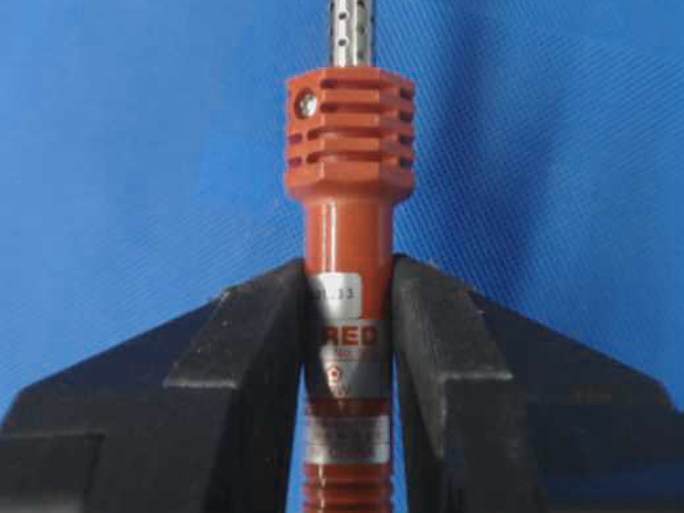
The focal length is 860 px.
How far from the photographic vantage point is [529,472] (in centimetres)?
7.4

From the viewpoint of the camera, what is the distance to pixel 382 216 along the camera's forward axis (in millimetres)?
156

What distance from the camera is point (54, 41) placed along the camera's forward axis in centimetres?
22.0

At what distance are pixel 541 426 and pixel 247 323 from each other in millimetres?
46

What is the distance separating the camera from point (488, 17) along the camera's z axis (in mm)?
199

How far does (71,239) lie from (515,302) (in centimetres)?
10.9

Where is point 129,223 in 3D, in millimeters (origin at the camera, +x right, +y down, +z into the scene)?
(-52, -8, 211)

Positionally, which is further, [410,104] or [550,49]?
[550,49]

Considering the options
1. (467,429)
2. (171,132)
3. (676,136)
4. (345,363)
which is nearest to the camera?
(467,429)

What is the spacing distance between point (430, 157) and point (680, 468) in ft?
0.432

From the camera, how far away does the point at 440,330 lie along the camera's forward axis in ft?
0.355

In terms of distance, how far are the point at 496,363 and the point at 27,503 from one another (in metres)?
0.050

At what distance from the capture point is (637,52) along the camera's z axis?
192 mm

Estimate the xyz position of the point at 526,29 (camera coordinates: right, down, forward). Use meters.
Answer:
(0.043, -0.052, 0.197)

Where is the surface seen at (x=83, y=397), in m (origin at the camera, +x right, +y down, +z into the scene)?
(-0.026, 0.014, 0.086)

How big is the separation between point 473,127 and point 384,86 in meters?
0.048

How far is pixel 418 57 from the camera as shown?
0.660ft

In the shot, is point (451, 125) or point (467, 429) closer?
point (467, 429)

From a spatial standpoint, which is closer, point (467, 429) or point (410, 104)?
point (467, 429)

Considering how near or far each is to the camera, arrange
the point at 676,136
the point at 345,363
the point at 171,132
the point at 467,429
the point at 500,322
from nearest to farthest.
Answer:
the point at 467,429, the point at 500,322, the point at 345,363, the point at 676,136, the point at 171,132

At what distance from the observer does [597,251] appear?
18.9 cm

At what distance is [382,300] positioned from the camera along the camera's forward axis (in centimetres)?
15.5

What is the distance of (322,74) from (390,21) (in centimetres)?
5.7
